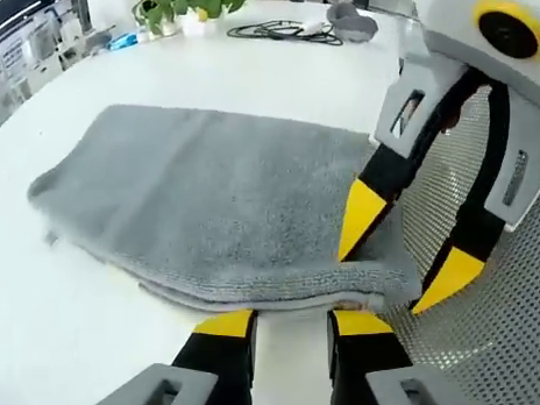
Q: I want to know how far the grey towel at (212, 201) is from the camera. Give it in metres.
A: 0.176 m
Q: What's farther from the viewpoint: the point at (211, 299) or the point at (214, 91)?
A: The point at (214, 91)
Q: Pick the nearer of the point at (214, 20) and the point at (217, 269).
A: The point at (217, 269)
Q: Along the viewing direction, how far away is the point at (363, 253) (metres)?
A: 0.148 m
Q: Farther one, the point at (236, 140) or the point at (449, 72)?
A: The point at (236, 140)
